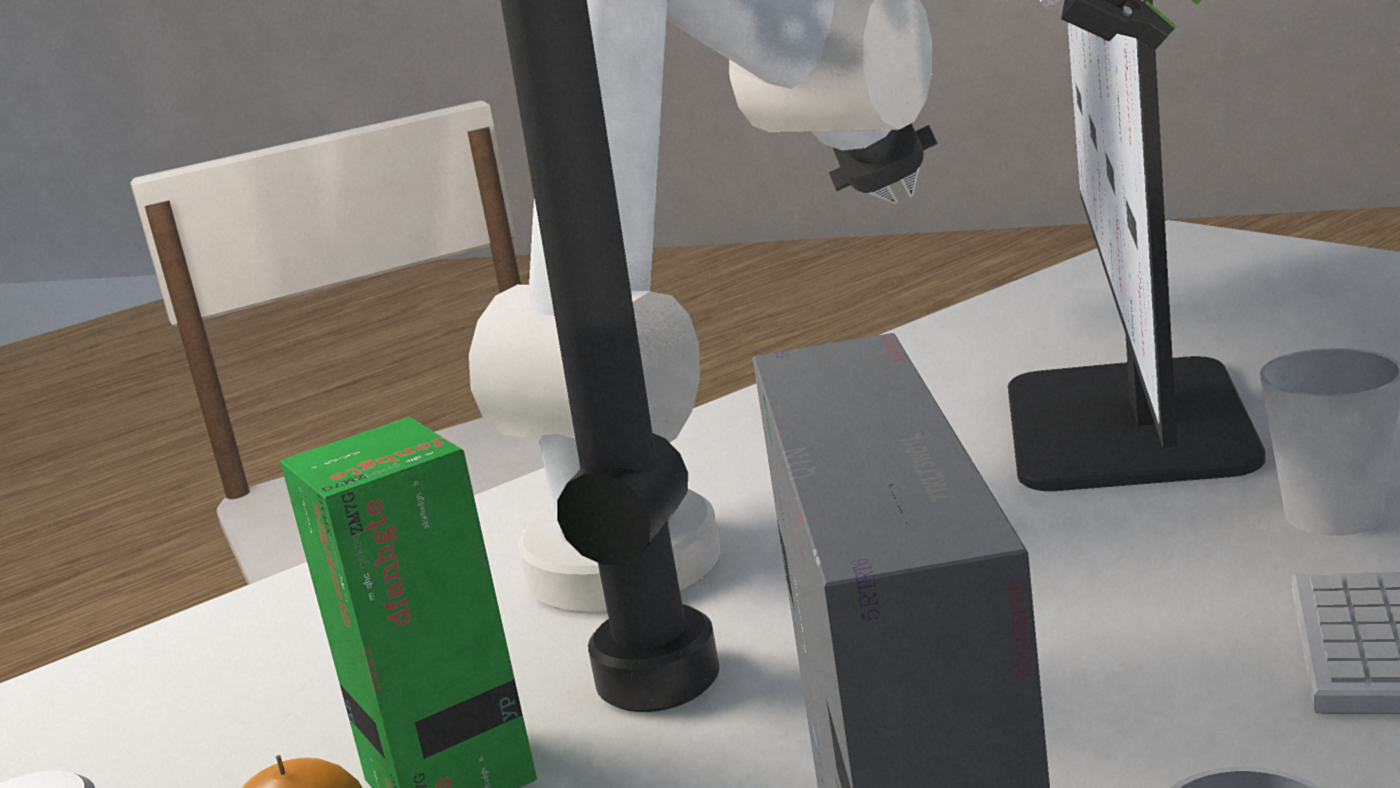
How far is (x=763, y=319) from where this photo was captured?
3736 millimetres

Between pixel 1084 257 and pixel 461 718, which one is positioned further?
pixel 1084 257

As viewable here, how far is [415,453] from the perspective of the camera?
2.645ft

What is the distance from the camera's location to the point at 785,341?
3560 millimetres

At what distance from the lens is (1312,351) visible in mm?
1016

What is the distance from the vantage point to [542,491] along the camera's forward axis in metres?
1.253

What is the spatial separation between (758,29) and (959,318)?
0.486 meters

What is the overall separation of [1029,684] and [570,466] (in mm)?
637

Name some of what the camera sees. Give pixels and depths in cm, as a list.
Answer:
- cup (1332, 435): 95.6 cm

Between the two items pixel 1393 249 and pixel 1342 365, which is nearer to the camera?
pixel 1342 365

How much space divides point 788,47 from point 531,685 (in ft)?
1.544

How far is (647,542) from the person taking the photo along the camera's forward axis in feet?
2.876

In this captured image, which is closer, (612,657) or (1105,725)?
(1105,725)

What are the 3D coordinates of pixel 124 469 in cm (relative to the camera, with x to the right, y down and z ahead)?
(-124.9, 16.4, 344.1)

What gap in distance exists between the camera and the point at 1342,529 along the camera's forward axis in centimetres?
98.5

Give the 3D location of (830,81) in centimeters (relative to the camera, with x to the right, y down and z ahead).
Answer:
(9.2, -22.1, 111.9)

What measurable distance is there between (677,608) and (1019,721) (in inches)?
19.85

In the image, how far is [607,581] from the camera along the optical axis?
35.87 inches
